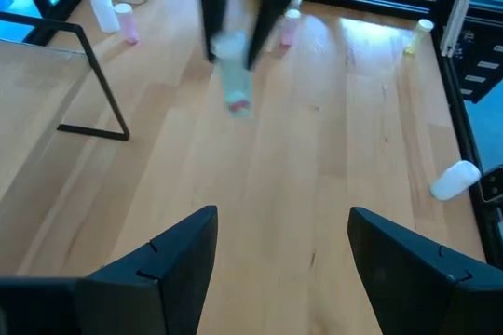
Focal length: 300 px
To get the black frame rail near (58, 26) out of the picture by the shortest sideways route, do I slide it right or left?
Answer:
Left
Which is horizontally closer to the right edge of the image, the black frame rail near (58, 26) or the white bottle near (461, 176)?
Answer:
The white bottle
Which side of the photo, bottom or top, should a crop start from so that the white bottle near (461, 176) disappears before the black frame rail near (58, 26)?
Answer:
Bottom
